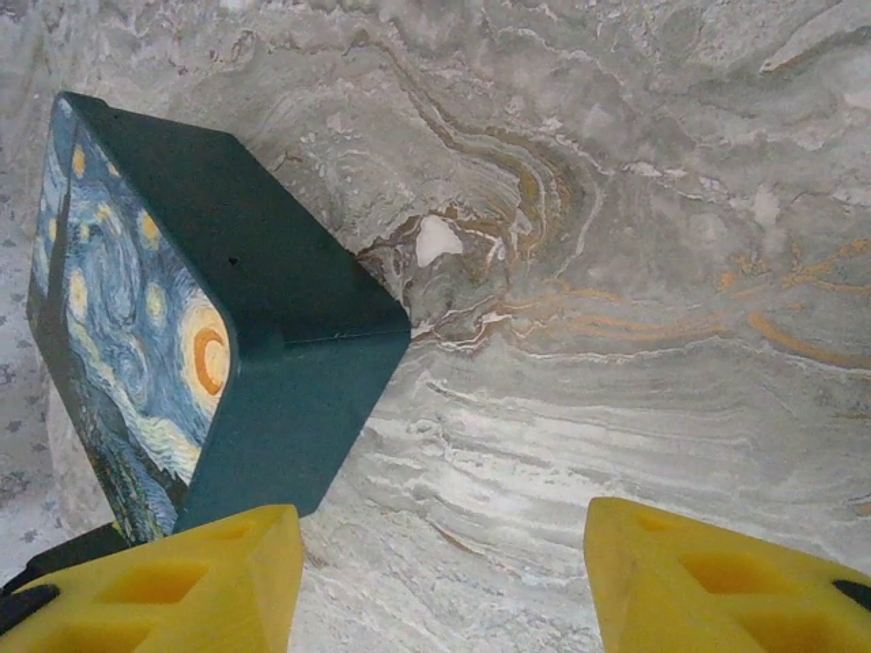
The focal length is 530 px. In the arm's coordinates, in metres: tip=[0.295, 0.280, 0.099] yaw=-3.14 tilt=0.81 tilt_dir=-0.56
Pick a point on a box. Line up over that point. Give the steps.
Box: pixel (259, 313)
Going straight down, the gripper lands at: (628, 434)
Offset right in the image ≈ -0.079 m
Offset up in the image ≈ 0.037 m
Image right, in the arm's axes = (cos(yaw), sin(yaw)) = (cos(-3.14), sin(-3.14)) = (-1.000, -0.002)
Image up, in the arm's axes = (-sin(yaw), cos(yaw)) = (0.002, -1.000)
Move = offset right * image right + offset up * image up = -0.079 * (-1.000, -0.002) + 0.037 * (0.002, -1.000) = (0.079, -0.037) m
Target = tip + move = (0.295, 0.280) + (0.079, -0.037) = (0.374, 0.243) m
Length of the move = sqrt(0.079^2 + (-0.037)^2) = 0.087 m
Lined up already (within 0.02 m)? 0.087 >= 0.02, so no
